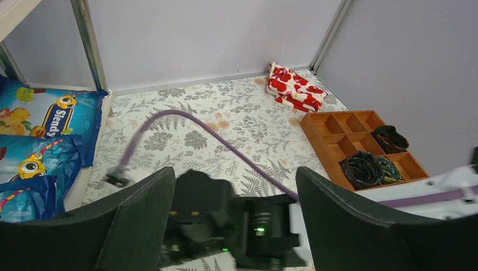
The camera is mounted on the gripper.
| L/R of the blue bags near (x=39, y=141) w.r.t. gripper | left |
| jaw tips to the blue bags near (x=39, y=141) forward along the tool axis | 0.16 m |
